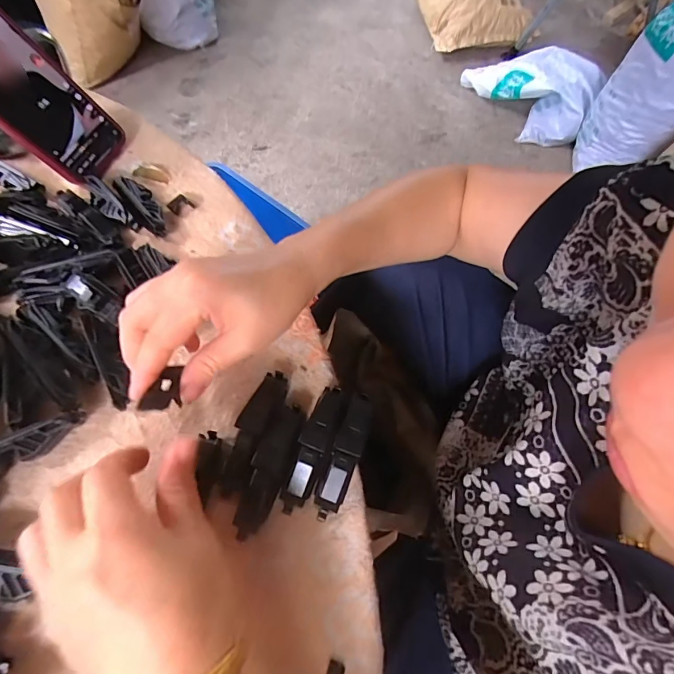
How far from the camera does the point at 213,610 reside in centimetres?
19.5

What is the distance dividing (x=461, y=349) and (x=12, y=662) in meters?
0.41

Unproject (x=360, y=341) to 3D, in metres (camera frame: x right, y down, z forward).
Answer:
(0.037, 0.004, 0.627)

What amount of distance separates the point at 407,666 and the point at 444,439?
225 millimetres

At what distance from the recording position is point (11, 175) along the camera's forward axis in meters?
0.36

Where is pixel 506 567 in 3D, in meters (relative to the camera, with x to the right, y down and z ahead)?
(0.108, 0.144, 0.273)

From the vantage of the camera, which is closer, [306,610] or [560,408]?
[306,610]

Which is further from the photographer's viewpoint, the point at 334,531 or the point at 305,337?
the point at 305,337

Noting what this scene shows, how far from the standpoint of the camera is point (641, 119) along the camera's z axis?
135.5cm

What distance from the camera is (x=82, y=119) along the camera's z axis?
1.210 ft

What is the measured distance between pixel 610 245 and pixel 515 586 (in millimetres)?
212

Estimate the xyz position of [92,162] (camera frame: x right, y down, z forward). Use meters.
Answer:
(-0.222, -0.161, 0.379)

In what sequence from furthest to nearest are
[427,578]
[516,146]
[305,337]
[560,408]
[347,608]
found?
[516,146] → [427,578] → [305,337] → [560,408] → [347,608]

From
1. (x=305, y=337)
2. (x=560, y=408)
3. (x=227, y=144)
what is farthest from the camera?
(x=227, y=144)

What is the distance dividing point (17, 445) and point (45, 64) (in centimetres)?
30.5

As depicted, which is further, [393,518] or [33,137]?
[393,518]

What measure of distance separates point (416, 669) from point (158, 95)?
5.554ft

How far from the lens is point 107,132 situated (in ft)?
1.27

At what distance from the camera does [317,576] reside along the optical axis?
0.848ft

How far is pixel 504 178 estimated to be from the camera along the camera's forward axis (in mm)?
348

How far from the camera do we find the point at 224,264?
26.3cm

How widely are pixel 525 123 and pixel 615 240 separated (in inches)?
71.81

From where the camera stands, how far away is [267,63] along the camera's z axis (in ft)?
4.72
